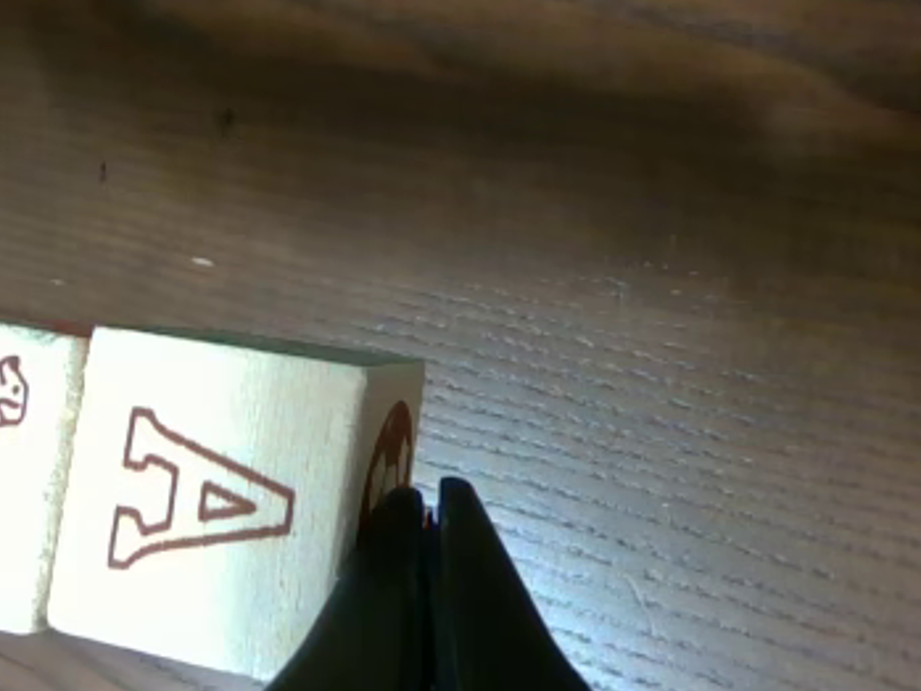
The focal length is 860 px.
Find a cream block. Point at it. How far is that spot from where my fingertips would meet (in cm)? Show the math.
Where the fingertips would meet: at (405, 556), depth: about 9.5 cm
Cream block: at (246, 439), depth: about 7.8 cm
Forward = object depth - fingertip depth = 7.8 - 9.5 = -1.7 cm
Right of the fingertips: about -1.4 cm
Down from the fingertips: about -1.7 cm
Straight-line distance = sqrt(forward^2 + right^2 + down^2) = sqrt((-1.7)^2 + (-1.4)^2 + (-1.7)^2) = 2.8 cm
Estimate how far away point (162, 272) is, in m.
0.210
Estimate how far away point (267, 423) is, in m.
0.078
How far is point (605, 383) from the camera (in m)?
0.174
